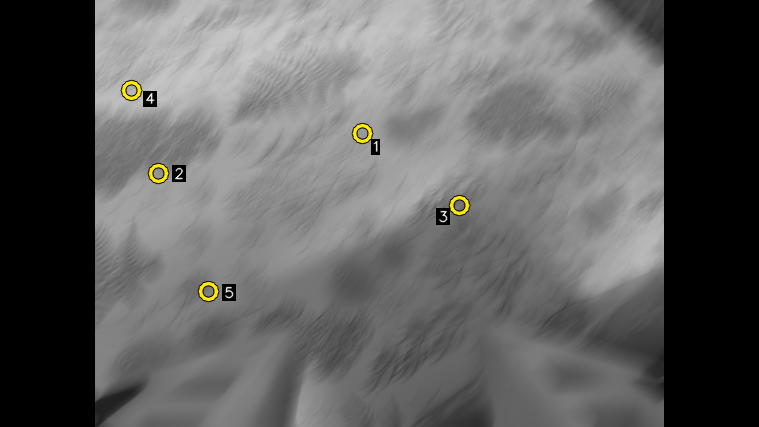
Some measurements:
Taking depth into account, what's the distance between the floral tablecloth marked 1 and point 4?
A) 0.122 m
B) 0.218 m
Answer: B
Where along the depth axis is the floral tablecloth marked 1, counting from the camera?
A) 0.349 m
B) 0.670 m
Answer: A
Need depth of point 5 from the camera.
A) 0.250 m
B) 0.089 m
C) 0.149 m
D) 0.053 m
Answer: A
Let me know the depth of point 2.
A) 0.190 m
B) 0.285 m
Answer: B
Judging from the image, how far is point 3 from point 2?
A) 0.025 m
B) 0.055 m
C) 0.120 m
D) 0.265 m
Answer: D
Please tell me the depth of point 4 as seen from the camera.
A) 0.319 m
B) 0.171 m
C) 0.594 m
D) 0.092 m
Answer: A
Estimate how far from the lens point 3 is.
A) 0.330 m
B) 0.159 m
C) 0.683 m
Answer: A
